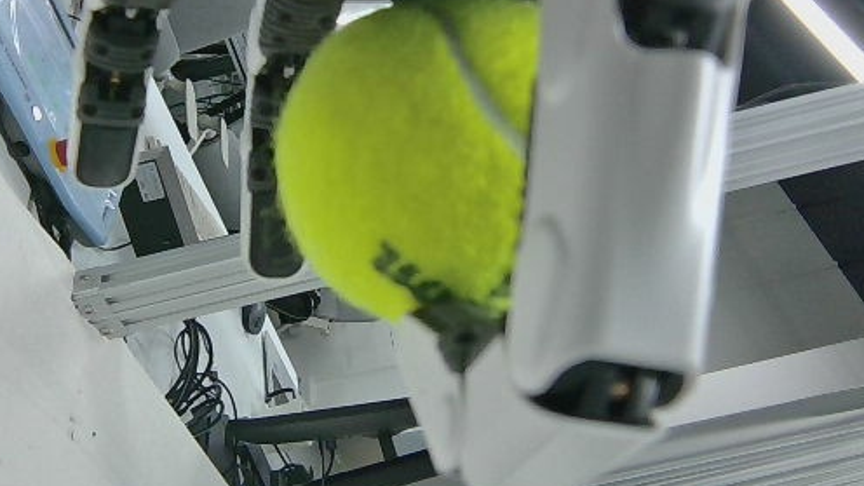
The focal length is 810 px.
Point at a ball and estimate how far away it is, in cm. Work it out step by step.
Position in the image: (406, 117)
Edge pixels: (383, 317), (416, 0)
Size in the image = √((416 − 383)² + (317 − 0)²) = 319 px
True size ≈ 4.5 cm
Distance from the camera = focal length × true size ÷ size in the image = 810 × 4.5 ÷ 319 = 11.4 cm
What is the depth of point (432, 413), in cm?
10.9
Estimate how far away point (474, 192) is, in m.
0.106
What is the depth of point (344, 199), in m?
0.112
